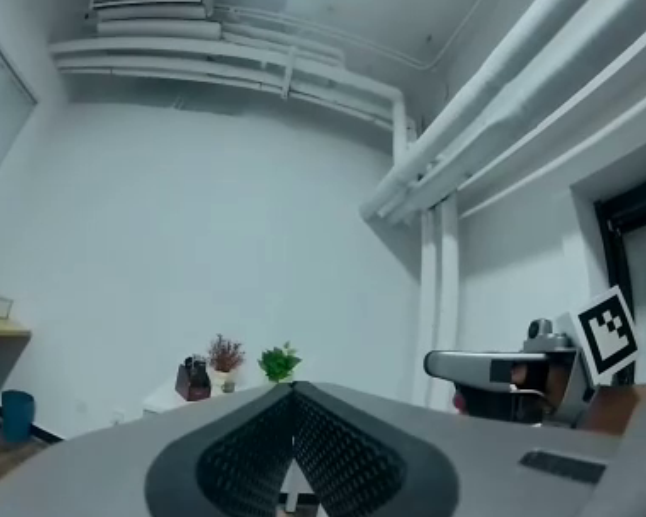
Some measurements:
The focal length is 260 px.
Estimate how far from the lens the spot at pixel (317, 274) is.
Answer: 5.5 ft
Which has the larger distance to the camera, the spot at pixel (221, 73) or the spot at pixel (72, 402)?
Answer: the spot at pixel (221, 73)
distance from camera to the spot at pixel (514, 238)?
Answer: 4.2 ft
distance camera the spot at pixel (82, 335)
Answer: 3.7 ft
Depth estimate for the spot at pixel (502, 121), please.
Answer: 3.0 ft
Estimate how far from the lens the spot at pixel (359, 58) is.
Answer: 6.2 ft
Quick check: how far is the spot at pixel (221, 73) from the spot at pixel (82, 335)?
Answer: 6.6 ft
